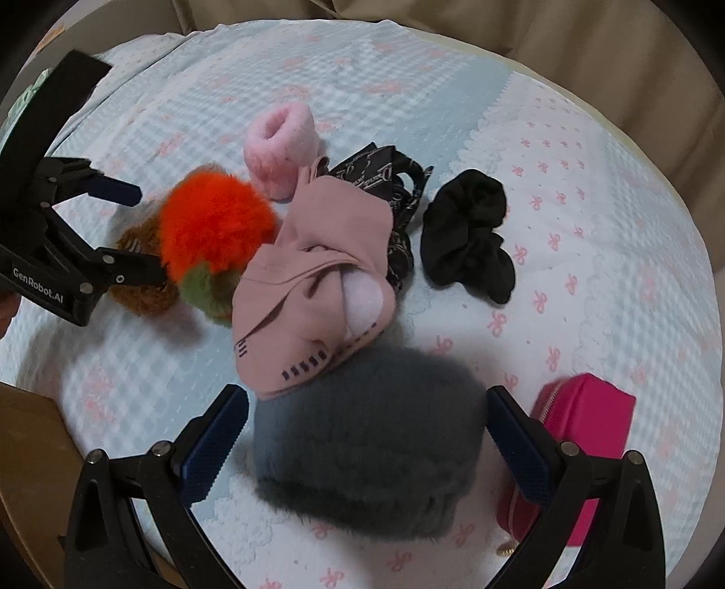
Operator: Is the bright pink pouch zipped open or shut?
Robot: Zipped shut
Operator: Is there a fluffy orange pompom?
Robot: Yes, there is a fluffy orange pompom.
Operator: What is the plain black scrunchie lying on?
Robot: The patterned bedding
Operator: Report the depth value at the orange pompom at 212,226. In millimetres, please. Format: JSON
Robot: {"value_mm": 118}
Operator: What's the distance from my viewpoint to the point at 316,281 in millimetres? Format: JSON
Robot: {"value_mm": 103}
